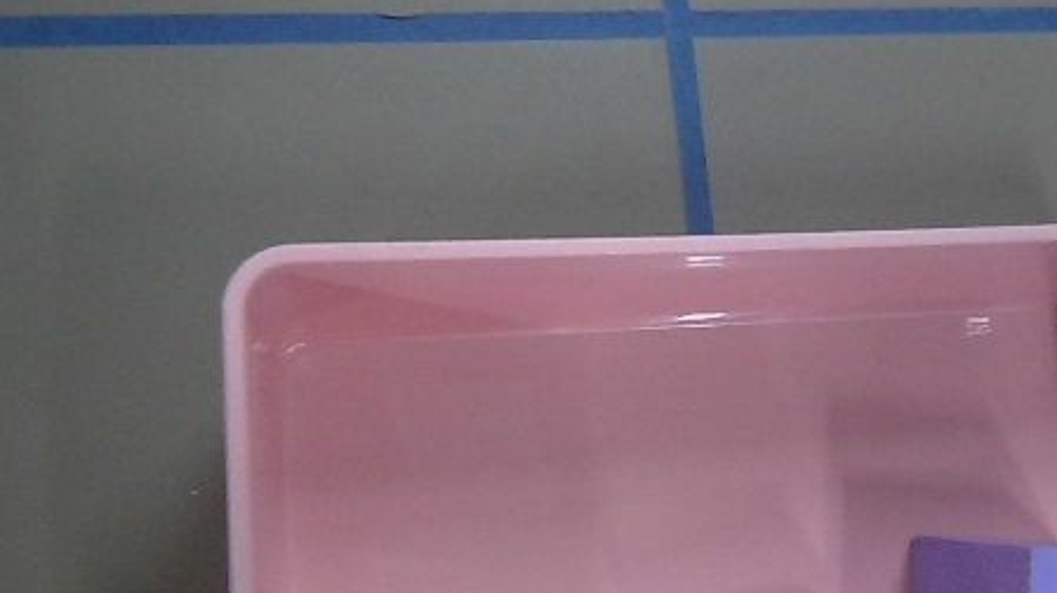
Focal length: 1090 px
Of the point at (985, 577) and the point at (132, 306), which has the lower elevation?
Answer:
the point at (132, 306)
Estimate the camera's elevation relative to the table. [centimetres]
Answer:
34.1cm
